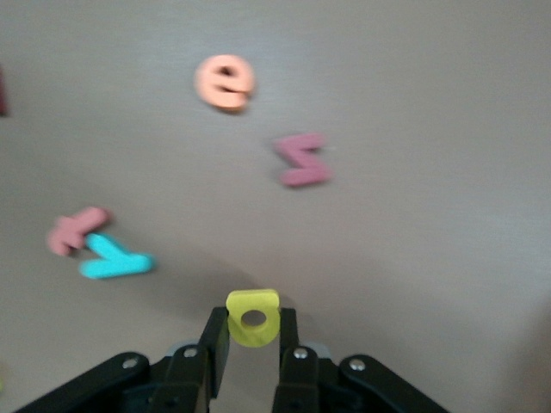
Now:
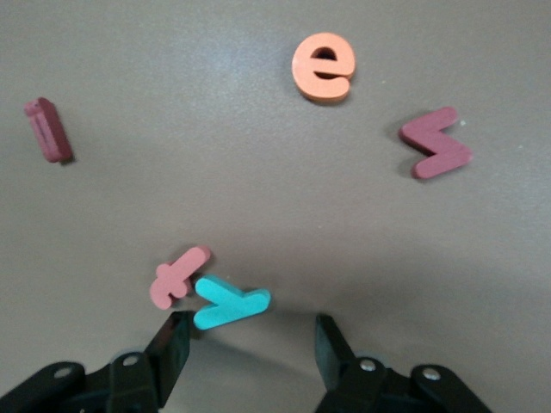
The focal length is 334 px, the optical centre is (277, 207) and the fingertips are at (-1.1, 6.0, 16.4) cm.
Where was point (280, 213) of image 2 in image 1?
[172, 193]
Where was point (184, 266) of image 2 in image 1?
[82, 221]
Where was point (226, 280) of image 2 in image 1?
[116, 240]
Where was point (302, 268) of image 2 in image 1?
[184, 241]
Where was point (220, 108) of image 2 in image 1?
[139, 98]
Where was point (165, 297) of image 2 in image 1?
[60, 244]
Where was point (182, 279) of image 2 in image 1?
[78, 232]
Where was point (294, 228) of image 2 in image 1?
[182, 207]
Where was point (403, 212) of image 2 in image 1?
[270, 208]
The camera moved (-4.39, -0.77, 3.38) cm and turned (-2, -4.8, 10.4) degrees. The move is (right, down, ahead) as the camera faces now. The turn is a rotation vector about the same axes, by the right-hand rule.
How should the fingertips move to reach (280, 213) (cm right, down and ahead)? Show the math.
Match in image 1: (172, 193)
Lens distortion: small
Corrected for the turn = (172, 193) rotated by (2, 4.8, -10.4) degrees = (200, 198)
Parallax in x = 200 − 280 = -80 px
Pixels from centre = 200 − 277 = -77 px
Depth = (focal length × move right − pixels from centre × move ahead) ÷ parallax = (334 × (-4.39) − (-77) × 3.38) ÷ (-80) = (-1466.26 − (-260.26)) ÷ (-80) = -1206 ÷ (-80) = 15.1 cm
Right of the camera = (x − centre x) × depth ÷ focal length = (280 − 277) × 15.1 ÷ 334 = 0.1 cm
Down from the camera = (y − centre y) × depth ÷ focal length = (213 − 207) × 15.1 ÷ 334 = 0.3 cm
Offset = (right, down, depth) − fingertips = (0.1, 0.3, 15.1) − (-1.1, 6.0, 16.4) = (1.2, -5.7, -1.3) cm
Between the fingers? no
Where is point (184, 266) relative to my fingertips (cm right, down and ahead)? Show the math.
Match in image 1: (82, 221)
Lens distortion: small
Corrected for the turn = (82, 221) rotated by (2, 4.8, -10.4) degrees = (122, 240)
Parallax in x = 122 − 184 = -62 px
Pixels from centre = 122 − 277 = -155 px
Depth = (focal length × move right − pixels from centre × move ahead) ÷ parallax = (334 × (-4.39) − (-155) × 3.38) ÷ (-62) = (-1466.26 − (-523.9)) ÷ (-62) = -942.36 ÷ (-62) = 15.2 cm
Right of the camera = (x − centre x) × depth ÷ focal length = (184 − 277) × 15.2 ÷ 334 = -4.2 cm
Down from the camera = (y − centre y) × depth ÷ focal length = (266 − 207) × 15.2 ÷ 334 = 2.7 cm
Offset = (right, down, depth) − fingertips = (-4.2, 2.7, 15.2) − (-1.1, 6.0, 16.4) = (-3.1, -3.3, -1.2) cm
Between the fingers? no
